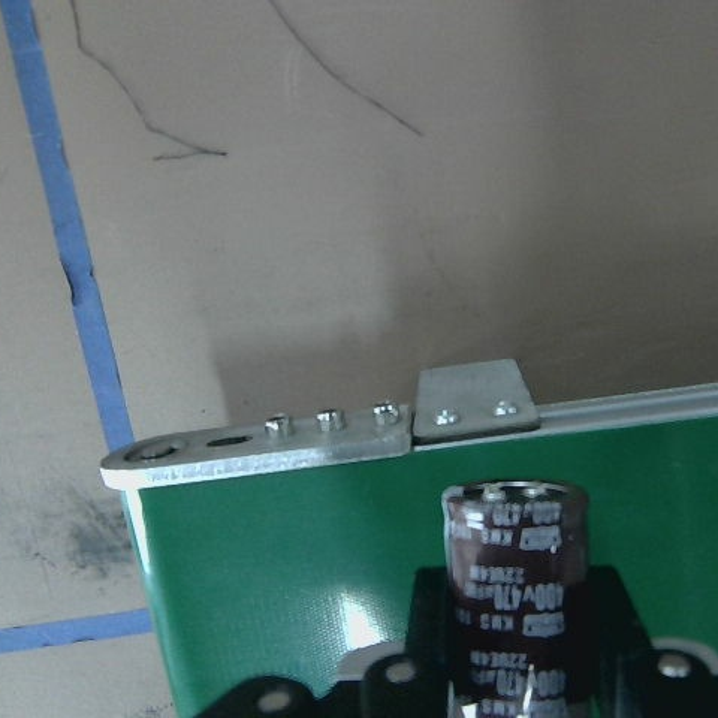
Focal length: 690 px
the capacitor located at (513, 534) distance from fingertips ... 4 cm
